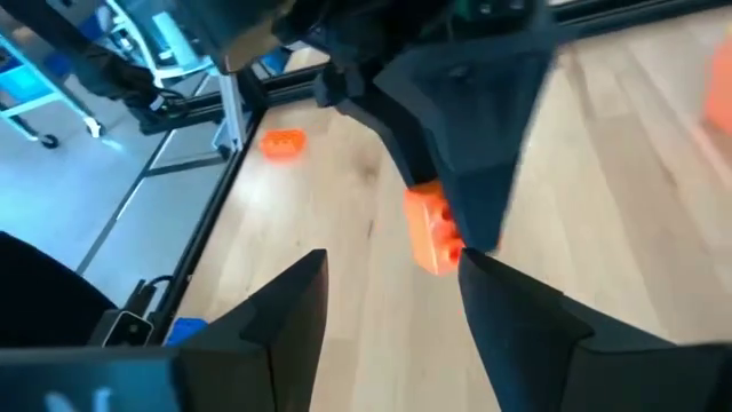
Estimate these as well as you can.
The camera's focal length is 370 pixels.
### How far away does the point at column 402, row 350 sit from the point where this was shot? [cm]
About 31.9 centimetres.

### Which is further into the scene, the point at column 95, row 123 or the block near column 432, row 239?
The point at column 95, row 123.

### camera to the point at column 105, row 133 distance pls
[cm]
About 294.0 centimetres.

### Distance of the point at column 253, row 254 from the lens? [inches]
About 17.8 inches.

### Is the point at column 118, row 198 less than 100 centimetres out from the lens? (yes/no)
No.

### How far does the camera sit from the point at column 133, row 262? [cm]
About 179.5 centimetres.

